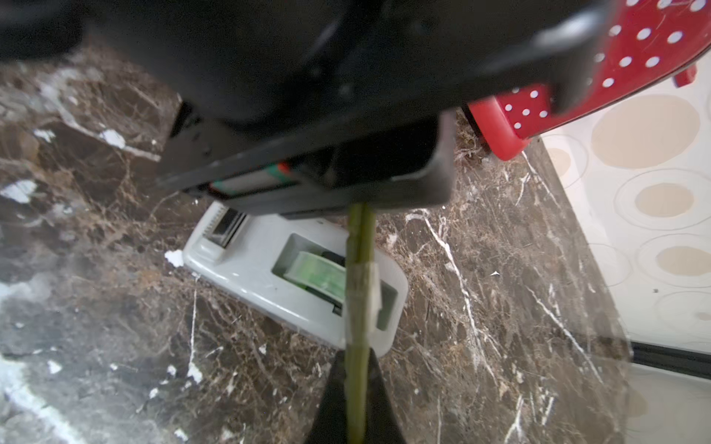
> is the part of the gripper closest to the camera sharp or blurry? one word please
blurry
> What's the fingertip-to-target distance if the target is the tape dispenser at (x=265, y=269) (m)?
0.058 meters.
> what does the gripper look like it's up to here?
it seems to be reaching for the white plastic item lying on the marbled surface.
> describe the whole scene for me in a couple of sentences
a black gripper with a yellow-green finger hangs over a brown marbled surface with white veins. a white plastic item with a green part in its window lies underneath, and something red with white polka dots sits near a wall patterned with beige ovals.
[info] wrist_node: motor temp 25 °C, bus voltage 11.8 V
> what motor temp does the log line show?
the log shows a motor temp of 25 °c.
